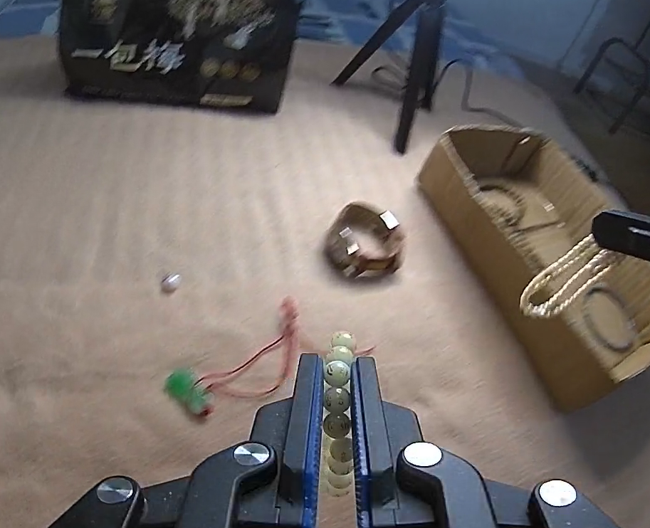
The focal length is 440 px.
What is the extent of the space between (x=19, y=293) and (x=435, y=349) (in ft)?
0.965

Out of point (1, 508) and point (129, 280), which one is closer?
point (1, 508)

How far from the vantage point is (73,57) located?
34.2cm

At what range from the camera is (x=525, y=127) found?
22.68 inches

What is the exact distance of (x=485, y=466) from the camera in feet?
0.838

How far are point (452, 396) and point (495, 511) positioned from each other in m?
0.233

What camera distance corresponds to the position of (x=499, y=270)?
325 millimetres

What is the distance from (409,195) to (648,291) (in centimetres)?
26.3

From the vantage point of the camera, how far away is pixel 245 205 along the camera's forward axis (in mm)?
343

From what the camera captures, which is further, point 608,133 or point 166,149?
point 608,133

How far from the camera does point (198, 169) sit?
355 mm

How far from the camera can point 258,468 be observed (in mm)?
72

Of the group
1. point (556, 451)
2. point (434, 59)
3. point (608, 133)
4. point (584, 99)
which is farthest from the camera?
point (584, 99)

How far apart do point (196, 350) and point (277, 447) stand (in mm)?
191

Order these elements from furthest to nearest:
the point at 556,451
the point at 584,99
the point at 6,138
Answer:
the point at 584,99 → the point at 6,138 → the point at 556,451

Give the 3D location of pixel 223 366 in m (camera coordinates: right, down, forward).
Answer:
(-0.062, 0.062, 0.259)

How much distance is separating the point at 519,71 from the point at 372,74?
426 mm

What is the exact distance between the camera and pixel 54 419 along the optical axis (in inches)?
8.16

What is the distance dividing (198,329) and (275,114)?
10.01 inches

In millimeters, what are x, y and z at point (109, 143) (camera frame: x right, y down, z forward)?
(-193, -107, 348)

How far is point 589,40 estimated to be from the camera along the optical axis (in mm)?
1772

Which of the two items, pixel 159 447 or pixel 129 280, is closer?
pixel 159 447

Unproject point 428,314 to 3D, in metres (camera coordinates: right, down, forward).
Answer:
(0.077, 0.038, 0.320)
